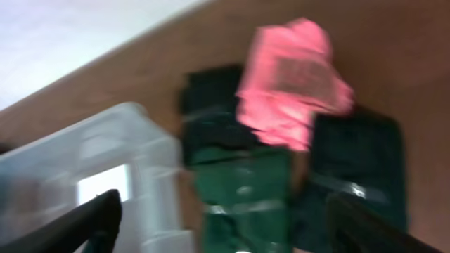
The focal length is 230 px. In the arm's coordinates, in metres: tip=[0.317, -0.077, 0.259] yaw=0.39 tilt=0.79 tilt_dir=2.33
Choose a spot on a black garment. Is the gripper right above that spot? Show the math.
Black garment: at (356, 161)
Spot straight below the gripper: (283, 199)
Gap right in the picture: about 0.095 m
Gap up in the picture: about 0.047 m
Picture right, in the arm's axes = (cos(yaw), sin(yaw)) = (cos(0.39), sin(0.39)) = (0.925, 0.380)
Picture up, in the arm's axes = (-sin(yaw), cos(yaw)) = (-0.380, 0.925)
Move = gap right * picture right + gap up * picture up = 0.095 * (0.925, 0.380) + 0.047 * (-0.380, 0.925) = (0.070, 0.080) m
Goal = tip + move = (0.317, -0.077) + (0.070, 0.080) = (0.387, 0.003) m
Distance to move = sqrt(0.070^2 + 0.080^2) = 0.106 m
Lined up (within 0.02 m)? 0.106 >= 0.02, so no
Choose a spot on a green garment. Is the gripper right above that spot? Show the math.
Green garment: at (241, 178)
Spot straight below the gripper: (283, 199)
Gap right in the picture: about -0.053 m
Gap up in the picture: about 0.028 m
Picture right, in the arm's axes = (cos(yaw), sin(yaw)) = (cos(0.39), sin(0.39)) = (0.925, 0.380)
Picture up, in the arm's axes = (-sin(yaw), cos(yaw)) = (-0.380, 0.925)
Move = gap right * picture right + gap up * picture up = -0.053 * (0.925, 0.380) + 0.028 * (-0.380, 0.925) = (-0.060, 0.006) m
Goal = tip + move = (0.317, -0.077) + (-0.060, 0.006) = (0.257, -0.071) m
Distance to move = sqrt((-0.060)^2 + 0.006^2) = 0.060 m
Lined up (within 0.02 m)? 0.060 >= 0.02, so no
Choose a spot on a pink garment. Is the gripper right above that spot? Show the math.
Pink garment: at (292, 88)
Spot straight below the gripper: (283, 199)
Gap right in the picture: about 0.025 m
Gap up in the picture: about 0.157 m
Picture right, in the arm's axes = (cos(yaw), sin(yaw)) = (cos(0.39), sin(0.39)) = (0.925, 0.380)
Picture up, in the arm's axes = (-sin(yaw), cos(yaw)) = (-0.380, 0.925)
Move = gap right * picture right + gap up * picture up = 0.025 * (0.925, 0.380) + 0.157 * (-0.380, 0.925) = (-0.037, 0.155) m
Goal = tip + move = (0.317, -0.077) + (-0.037, 0.155) = (0.280, 0.078) m
Distance to move = sqrt((-0.037)^2 + 0.155^2) = 0.159 m
Lined up (within 0.02 m)? 0.159 >= 0.02, so no
